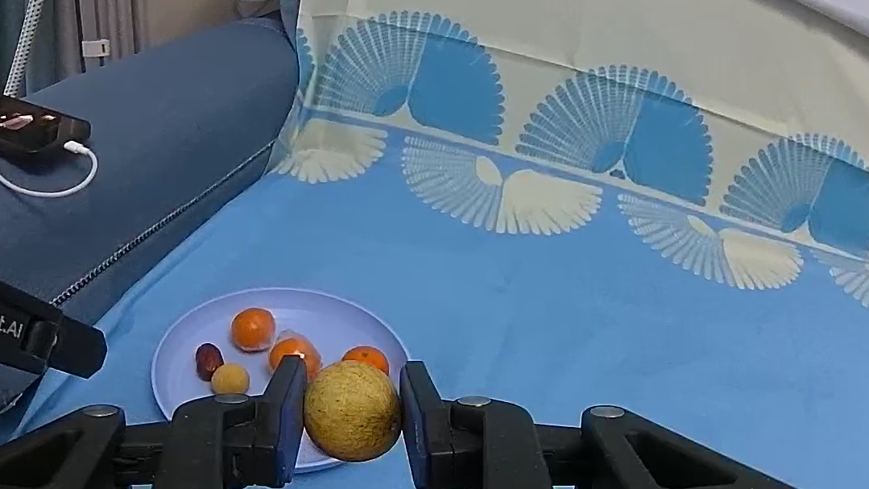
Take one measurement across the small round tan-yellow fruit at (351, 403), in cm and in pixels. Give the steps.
True size ≈ 2.2 cm
Edge pixels: (351, 361), (351, 461)
Size in the image = 461 − 361 = 100 px
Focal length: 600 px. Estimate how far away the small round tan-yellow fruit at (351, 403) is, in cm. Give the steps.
Distance from the camera = focal length × true size ÷ size in the image = 600 × 2.2 ÷ 100 = 13.2 cm
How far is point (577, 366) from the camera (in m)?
0.500
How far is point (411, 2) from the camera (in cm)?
78.7
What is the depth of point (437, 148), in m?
0.823
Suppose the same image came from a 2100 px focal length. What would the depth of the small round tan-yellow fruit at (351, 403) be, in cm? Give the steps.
Distance from the camera = focal length × true size ÷ size in the image = 2100 × 2.2 ÷ 100 = 46.2 cm
